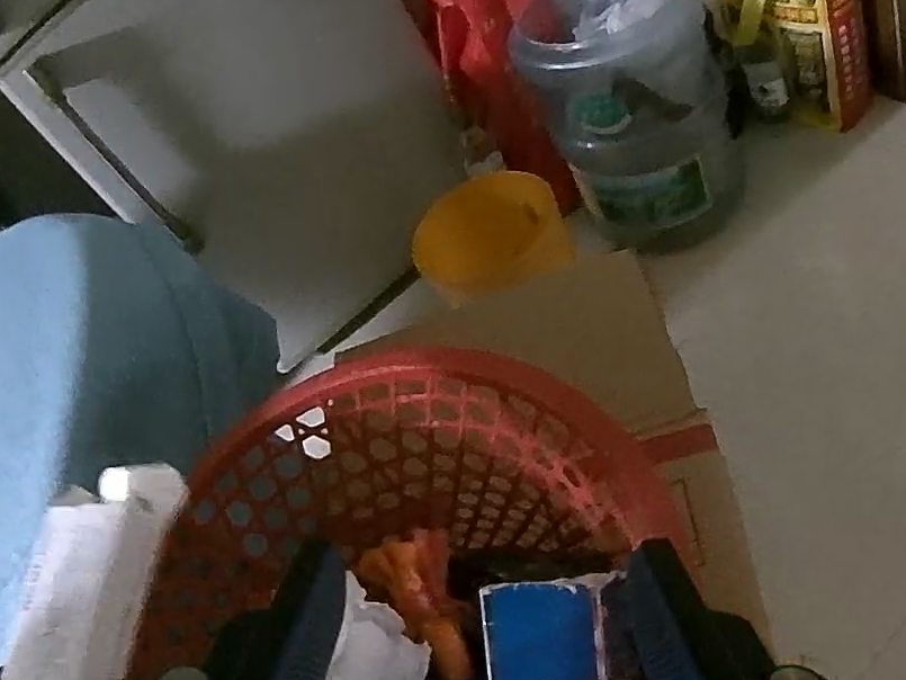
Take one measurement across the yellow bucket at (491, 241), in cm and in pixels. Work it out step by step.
Physical span ≈ 19.9 cm
Edges: (412, 261), (559, 207)
Span in pixels = √((559 − 412)² + (261 − 207)²) = 157 px
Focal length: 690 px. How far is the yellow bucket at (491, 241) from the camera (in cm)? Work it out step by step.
Distance = focal length × physical span / span in pixels = 690 × 19.9 / 157 = 87.5 cm
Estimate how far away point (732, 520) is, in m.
0.334
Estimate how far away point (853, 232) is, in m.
0.872
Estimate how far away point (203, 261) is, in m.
0.955
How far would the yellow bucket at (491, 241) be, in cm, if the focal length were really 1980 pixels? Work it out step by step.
Distance = focal length × physical span / span in pixels = 1980 × 19.9 / 157 = 251.0 cm
